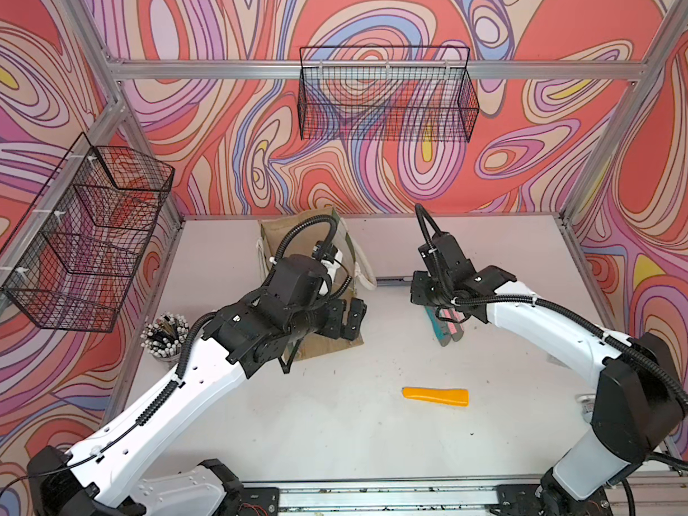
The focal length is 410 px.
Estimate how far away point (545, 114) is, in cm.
101.9
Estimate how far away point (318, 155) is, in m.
1.109
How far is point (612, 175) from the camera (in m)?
1.060
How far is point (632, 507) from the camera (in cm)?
71.6
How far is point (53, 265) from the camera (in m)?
0.724
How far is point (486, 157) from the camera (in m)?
1.121
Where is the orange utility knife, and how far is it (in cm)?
(442, 396), 88.1 cm
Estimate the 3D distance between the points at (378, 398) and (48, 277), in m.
0.665
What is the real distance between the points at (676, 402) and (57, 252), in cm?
94.4
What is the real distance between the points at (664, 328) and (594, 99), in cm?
54.8
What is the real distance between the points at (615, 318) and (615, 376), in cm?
72.8
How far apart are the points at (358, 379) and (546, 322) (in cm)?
48.7
